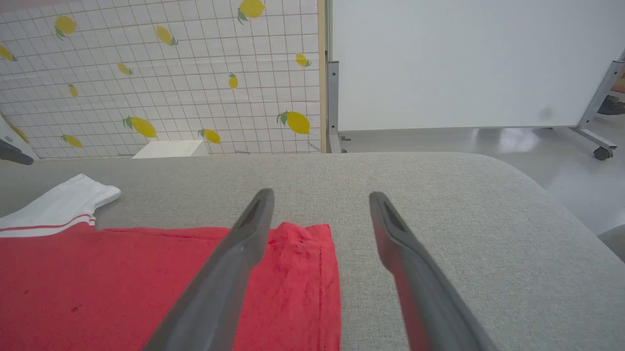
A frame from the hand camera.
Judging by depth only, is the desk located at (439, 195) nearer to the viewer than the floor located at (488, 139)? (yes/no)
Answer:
Yes.
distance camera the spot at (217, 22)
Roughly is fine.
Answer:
Roughly 71 centimetres.
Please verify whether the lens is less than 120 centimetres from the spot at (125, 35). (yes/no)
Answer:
Yes.
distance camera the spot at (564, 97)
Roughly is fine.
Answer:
100 centimetres from the camera.
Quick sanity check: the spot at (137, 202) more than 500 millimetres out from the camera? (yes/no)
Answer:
No.
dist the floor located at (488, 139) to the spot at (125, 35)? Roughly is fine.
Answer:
~150 centimetres
